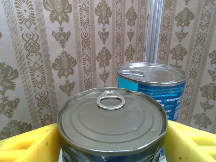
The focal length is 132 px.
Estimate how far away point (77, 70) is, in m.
0.377
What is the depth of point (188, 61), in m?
0.533
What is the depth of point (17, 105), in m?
0.286
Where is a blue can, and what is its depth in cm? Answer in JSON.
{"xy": [111, 118], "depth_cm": 8.4}
